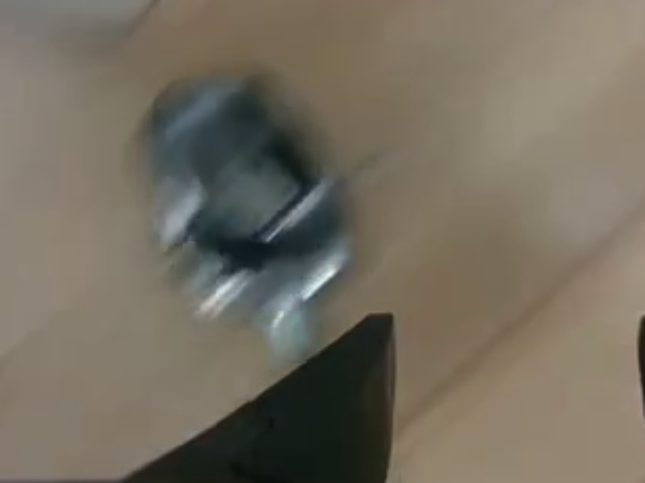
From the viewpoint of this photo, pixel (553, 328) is 16.4 centimeters away.
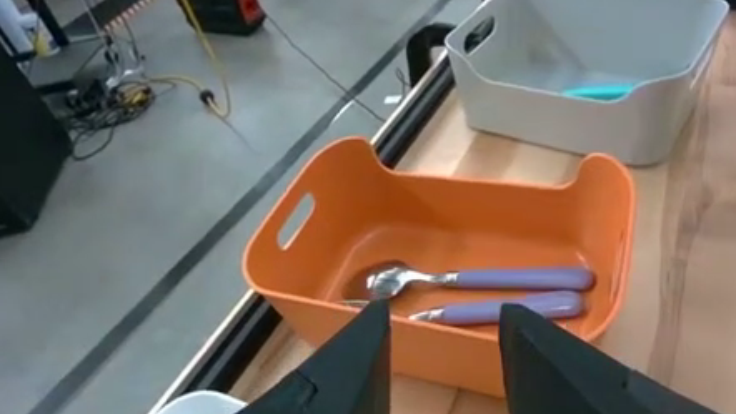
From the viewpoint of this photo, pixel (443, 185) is 36.8 centimeters away.
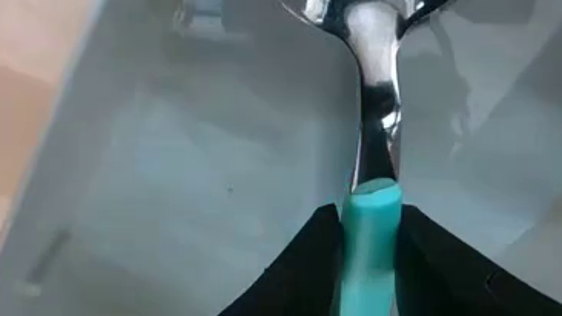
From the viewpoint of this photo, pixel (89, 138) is 15.1 centimeters away.
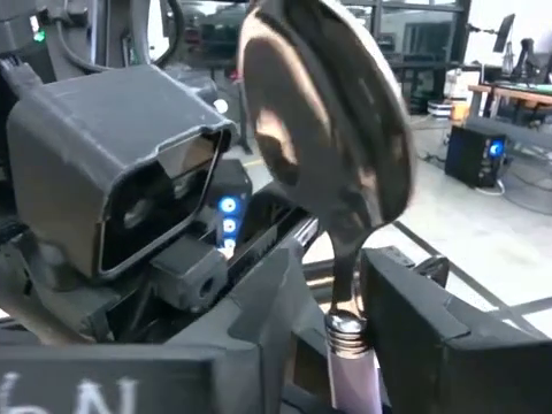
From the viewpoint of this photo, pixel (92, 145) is 8.6 centimeters away.
